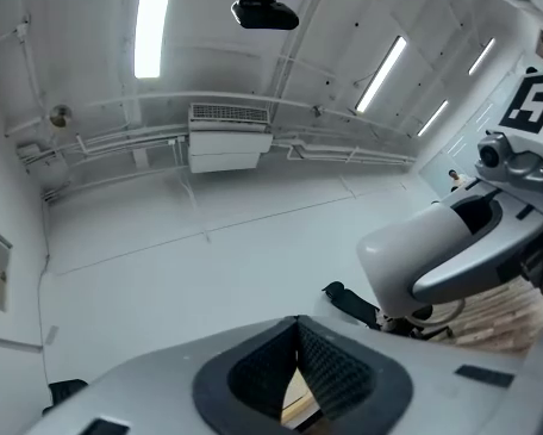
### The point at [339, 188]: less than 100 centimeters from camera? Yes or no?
no

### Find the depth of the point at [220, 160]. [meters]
The depth is 2.050 meters.

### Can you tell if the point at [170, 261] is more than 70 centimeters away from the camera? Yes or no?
yes

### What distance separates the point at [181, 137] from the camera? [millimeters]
1845 millimeters.

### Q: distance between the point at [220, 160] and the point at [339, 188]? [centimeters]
That's roughly 195.1 centimeters.

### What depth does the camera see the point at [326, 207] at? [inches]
Somewhere near 99.7 inches.

